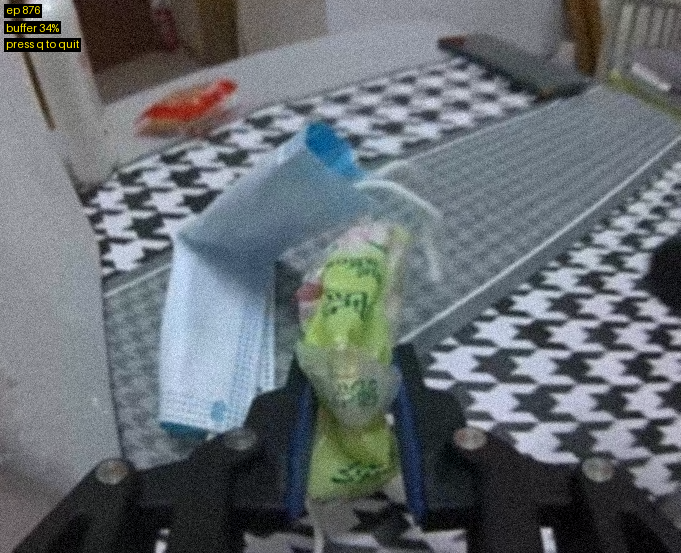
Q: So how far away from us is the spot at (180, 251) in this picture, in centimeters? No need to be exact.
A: 17 cm.
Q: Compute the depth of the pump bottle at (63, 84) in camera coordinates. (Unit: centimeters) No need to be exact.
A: Estimated at 21 cm.
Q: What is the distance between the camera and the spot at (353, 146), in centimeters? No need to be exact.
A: It's 27 cm away.
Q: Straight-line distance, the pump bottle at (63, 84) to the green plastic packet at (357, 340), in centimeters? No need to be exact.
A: approx 25 cm
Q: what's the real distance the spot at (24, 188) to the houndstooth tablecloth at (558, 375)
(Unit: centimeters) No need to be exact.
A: ~22 cm
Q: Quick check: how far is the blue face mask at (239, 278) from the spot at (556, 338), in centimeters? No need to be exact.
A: About 14 cm apart.
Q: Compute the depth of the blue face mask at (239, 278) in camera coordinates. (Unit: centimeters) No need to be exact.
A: Around 18 cm.
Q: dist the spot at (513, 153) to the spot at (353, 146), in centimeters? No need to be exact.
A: 11 cm or so.
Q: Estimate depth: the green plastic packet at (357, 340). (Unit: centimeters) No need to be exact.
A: Its depth is about 10 cm.
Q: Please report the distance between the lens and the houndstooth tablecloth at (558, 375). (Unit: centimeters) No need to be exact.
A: Around 15 cm.
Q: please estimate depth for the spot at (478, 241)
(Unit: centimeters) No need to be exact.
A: About 21 cm from the camera.
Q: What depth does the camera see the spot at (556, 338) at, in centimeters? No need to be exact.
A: 16 cm or so.
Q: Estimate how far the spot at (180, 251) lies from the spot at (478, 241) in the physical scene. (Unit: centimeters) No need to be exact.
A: Straight line: 14 cm.
